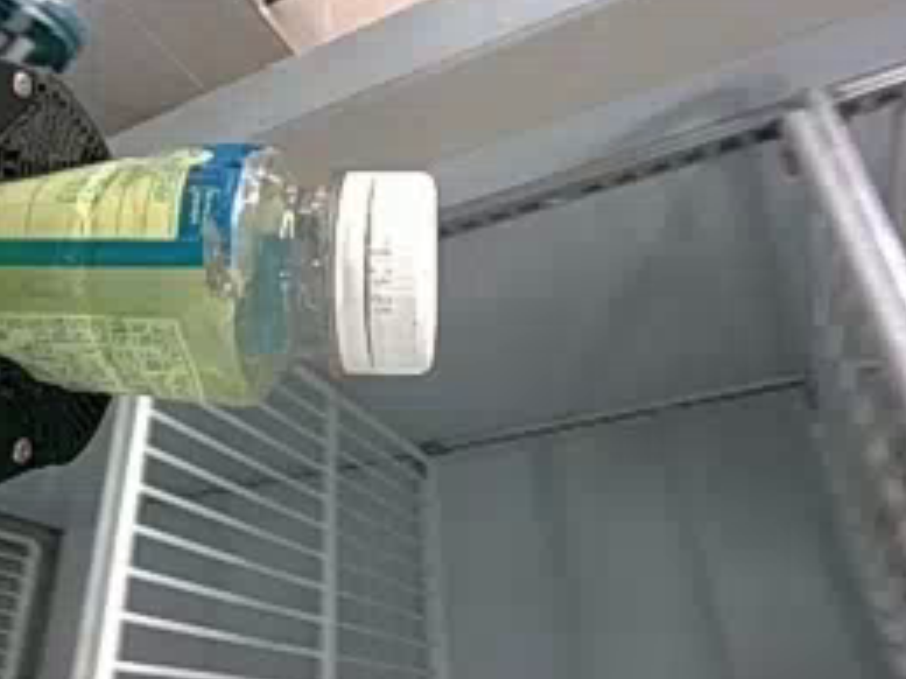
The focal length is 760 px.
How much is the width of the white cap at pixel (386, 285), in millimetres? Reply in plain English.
Something like 18 mm.
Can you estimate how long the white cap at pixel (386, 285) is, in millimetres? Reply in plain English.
Estimated 38 mm.
